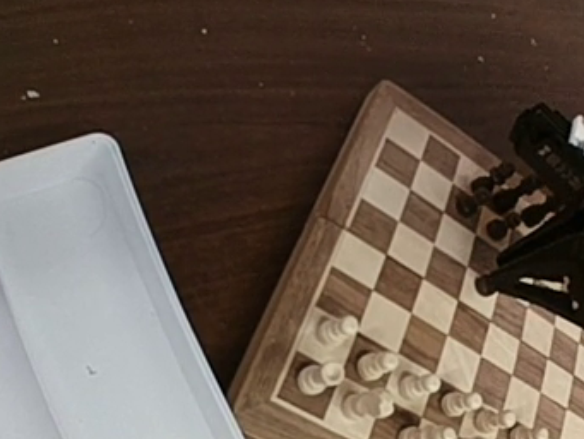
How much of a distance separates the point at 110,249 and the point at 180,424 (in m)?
0.108

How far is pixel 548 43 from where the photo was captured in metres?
0.621

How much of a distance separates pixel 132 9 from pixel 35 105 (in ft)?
0.367

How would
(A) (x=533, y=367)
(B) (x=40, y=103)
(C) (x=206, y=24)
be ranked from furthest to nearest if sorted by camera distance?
(C) (x=206, y=24) → (A) (x=533, y=367) → (B) (x=40, y=103)

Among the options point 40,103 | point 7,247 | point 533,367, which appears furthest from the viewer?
point 533,367

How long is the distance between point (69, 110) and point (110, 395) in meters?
0.184

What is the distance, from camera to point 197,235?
1.170ft

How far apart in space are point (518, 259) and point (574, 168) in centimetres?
8.9

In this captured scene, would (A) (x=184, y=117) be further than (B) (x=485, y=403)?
Yes

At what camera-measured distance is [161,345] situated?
0.317 m

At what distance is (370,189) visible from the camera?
38.9cm

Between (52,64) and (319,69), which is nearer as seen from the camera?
(52,64)

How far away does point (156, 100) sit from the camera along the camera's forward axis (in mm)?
385

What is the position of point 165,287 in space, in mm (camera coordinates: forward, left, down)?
(293, 66, 34)

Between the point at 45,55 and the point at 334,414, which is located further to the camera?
the point at 45,55

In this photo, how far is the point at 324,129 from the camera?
0.429 meters

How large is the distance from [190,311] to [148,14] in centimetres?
22.8

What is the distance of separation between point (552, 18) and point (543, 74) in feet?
0.423

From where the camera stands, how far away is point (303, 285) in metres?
0.341

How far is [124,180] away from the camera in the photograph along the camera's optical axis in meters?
0.307

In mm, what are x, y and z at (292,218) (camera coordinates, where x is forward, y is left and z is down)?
(387, 0, -1)

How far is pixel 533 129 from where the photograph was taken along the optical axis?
277 mm

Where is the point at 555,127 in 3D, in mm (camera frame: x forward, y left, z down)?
(272, -133, -50)
